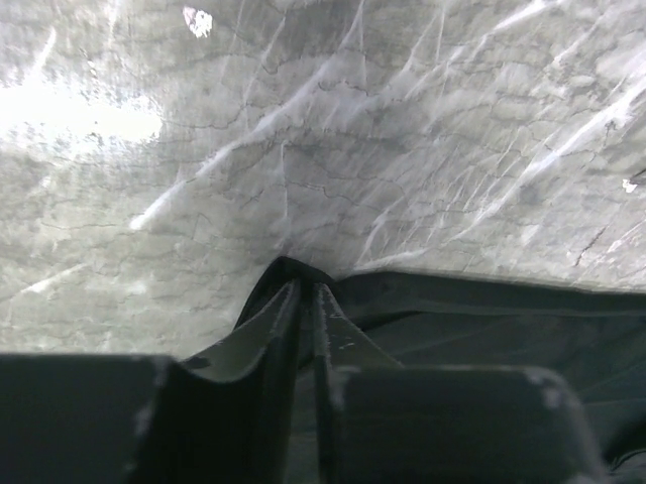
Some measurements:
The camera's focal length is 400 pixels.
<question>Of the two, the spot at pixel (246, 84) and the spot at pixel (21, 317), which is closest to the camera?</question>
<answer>The spot at pixel (246, 84)</answer>
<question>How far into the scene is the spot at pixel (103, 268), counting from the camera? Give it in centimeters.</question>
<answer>Approximately 13.5cm</answer>
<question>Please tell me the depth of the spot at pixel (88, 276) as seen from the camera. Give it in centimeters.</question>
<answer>Approximately 13.6cm</answer>
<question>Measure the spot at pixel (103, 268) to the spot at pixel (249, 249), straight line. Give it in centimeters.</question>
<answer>Approximately 5.0cm</answer>
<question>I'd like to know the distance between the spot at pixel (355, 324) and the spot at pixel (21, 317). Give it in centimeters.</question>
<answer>Approximately 12.8cm</answer>
